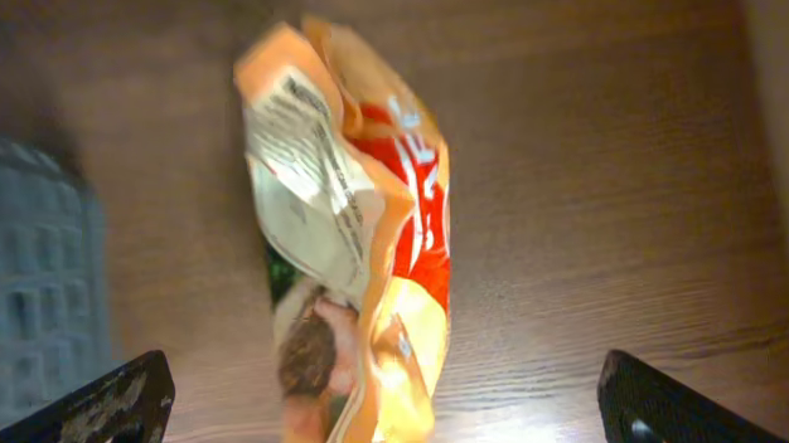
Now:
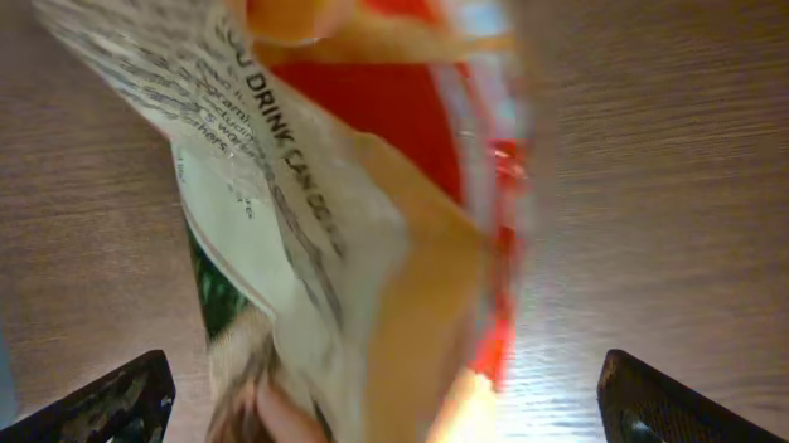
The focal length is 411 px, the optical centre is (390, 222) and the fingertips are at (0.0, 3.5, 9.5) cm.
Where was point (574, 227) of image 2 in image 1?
[507, 242]
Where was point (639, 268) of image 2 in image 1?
[558, 268]
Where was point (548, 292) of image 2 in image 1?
[496, 289]
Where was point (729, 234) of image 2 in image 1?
[617, 241]
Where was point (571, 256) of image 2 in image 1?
[507, 262]
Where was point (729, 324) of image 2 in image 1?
[627, 305]
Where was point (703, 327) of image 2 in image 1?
[610, 309]
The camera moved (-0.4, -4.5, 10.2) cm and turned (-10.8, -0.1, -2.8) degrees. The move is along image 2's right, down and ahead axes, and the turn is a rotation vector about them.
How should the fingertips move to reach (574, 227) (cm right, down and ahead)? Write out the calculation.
Same point in image 1: (507, 242)
Lens distortion: small
With the camera's turn undone = (507, 242) rotated by (10.8, 0.1, 2.8) degrees = (509, 170)
Disparity in x = 509 - 574 = -65 px
Pixels from centre = 509 - 390 = 119 px
Depth = (focal length * move right - pixels from centre * move ahead) / disparity = (411 * (-0.4) - 119 * 10.2) / (-65) = (-164.4 - 1213.8) / (-65) = -1378.2 / (-65) = 21.2 cm
Right of the camera = (x - centre x) * depth / focal length = (574 - 390) * 21.2 / 411 = 9.5 cm
Down from the camera = (y - centre y) * depth / focal length = (227 - 222) * 21.2 / 411 = 0.3 cm
From the fingertips = (right, down, depth) - fingertips = (9.5, 0.3, 21.2) - (0.0, 3.5, 9.5) = (9.5, -3.2, 11.7) cm
Between the fingers? no
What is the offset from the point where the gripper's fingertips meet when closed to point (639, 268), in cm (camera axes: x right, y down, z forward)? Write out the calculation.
Same point in image 1: (558, 268)
Lens distortion: small
With the camera's turn undone = (558, 268) rotated by (10.8, 0.1, 2.8) degrees = (557, 198)
Disparity in x = 557 - 639 = -82 px
Pixels from centre = 557 - 390 = 167 px
Depth = (focal length * move right - pixels from centre * move ahead) / disparity = (411 * (-0.4) - 167 * 10.2) / (-82) = (-164.4 - 1703.4) / (-82) = -1867.8 / (-82) = 22.8 cm
Right of the camera ≈ 14.0 cm
Down from the camera ≈ 2.6 cm
From the fingertips = (right, down, depth) - fingertips = (14.0, 2.6, 22.8) - (0.0, 3.5, 9.5) = (14.0, -0.9, 13.3) cm
Between the fingers? no
